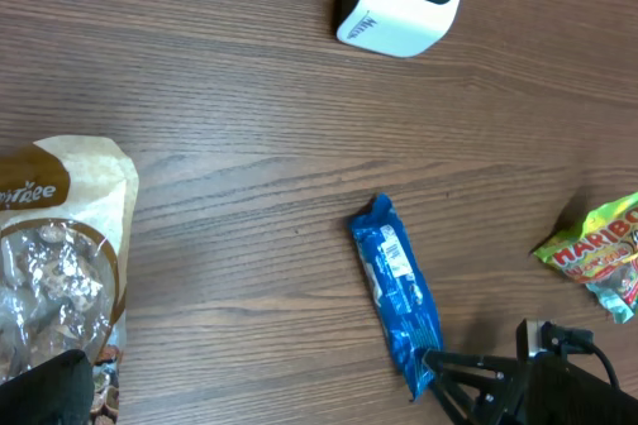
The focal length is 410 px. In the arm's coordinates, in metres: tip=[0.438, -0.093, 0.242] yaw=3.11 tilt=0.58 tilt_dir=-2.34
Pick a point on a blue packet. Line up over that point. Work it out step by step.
Blue packet: at (404, 299)
Spot straight below the gripper: (173, 259)
Error right in the image ≈ 0.197 m
Error up in the image ≈ -0.041 m
Image right, in the arm's axes = (cos(yaw), sin(yaw)) = (cos(3.11), sin(3.11)) = (-1.000, 0.032)
Image up, in the arm's axes = (-sin(yaw), cos(yaw)) = (-0.032, -1.000)
Move = error right × image right + error up × image up = 0.197 × (-1.000, 0.032) + (-0.041) × (-0.032, -1.000) = (-0.196, 0.047) m
New position = tip + move = (0.438, -0.093) + (-0.196, 0.047) = (0.242, -0.046) m
Length of the move = √((-0.196)² + 0.047²) = 0.202 m
Lined up before moving (within 0.02 m)? 0.202 ≥ 0.02, so no
